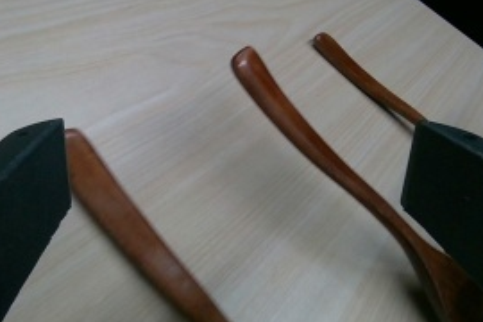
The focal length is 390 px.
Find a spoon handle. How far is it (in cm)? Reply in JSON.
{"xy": [102, 197], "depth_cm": 14.0}
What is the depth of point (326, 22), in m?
0.300
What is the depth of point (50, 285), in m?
0.122
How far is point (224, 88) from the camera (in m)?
0.210
